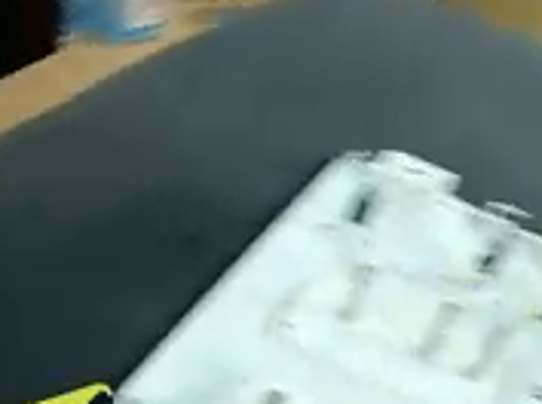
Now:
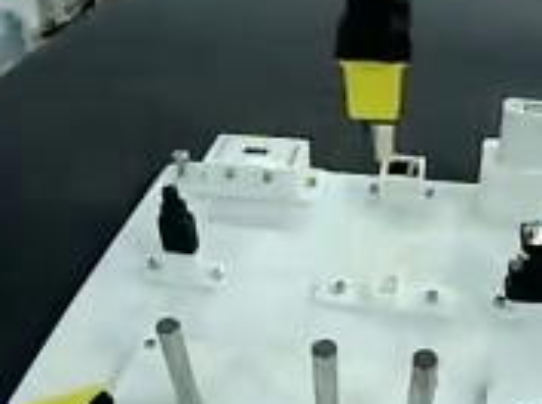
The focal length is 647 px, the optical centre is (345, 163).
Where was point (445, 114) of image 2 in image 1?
[539, 182]
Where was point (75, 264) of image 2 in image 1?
[268, 202]
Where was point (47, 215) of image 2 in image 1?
[248, 160]
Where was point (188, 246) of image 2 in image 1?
[357, 219]
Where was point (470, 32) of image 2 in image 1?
out of view
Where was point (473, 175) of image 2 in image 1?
out of view
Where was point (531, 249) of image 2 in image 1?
out of view
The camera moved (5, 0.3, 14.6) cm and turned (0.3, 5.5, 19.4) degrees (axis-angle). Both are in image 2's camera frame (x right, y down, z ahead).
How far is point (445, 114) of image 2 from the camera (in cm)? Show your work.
Match in image 1: (539, 182)
Lens distortion: too large to triangulate
Estimated depth ≈ 43.2 cm
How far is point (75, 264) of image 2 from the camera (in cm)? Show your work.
Match in image 1: (268, 202)
Lens distortion: too large to triangulate
Estimated depth ≈ 29.7 cm
